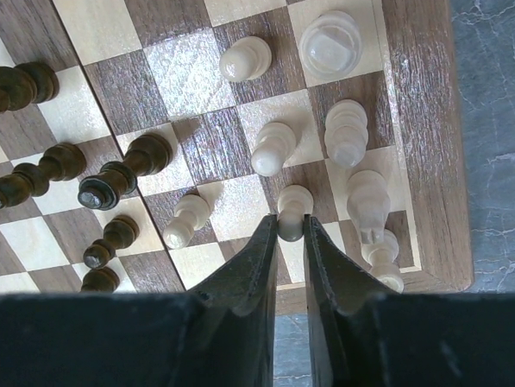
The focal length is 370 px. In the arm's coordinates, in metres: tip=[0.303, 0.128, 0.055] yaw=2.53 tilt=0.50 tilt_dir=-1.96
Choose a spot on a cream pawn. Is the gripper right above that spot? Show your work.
Cream pawn: pixel (295, 199)
Where the gripper would land: (294, 212)
Error right in the picture ≈ 0.000 m
Error up in the picture ≈ 0.005 m
Picture right, in the arm's axes = (cos(yaw), sin(yaw)) = (cos(2.53), sin(2.53)) = (-0.819, 0.574)
Picture up, in the arm's axes = (-sin(yaw), cos(yaw)) = (-0.574, -0.819)
Move = error right · picture right + error up · picture up = 0.000 · (-0.819, 0.574) + 0.005 · (-0.574, -0.819) = (-0.003, -0.004) m
Goal = tip + move = (0.303, 0.128) + (-0.003, -0.004) = (0.300, 0.124) m
Distance to move = √((-0.003)² + (-0.004)²) = 0.005 m
Lined up (within 0.02 m)? 0.005 < 0.02, so yes
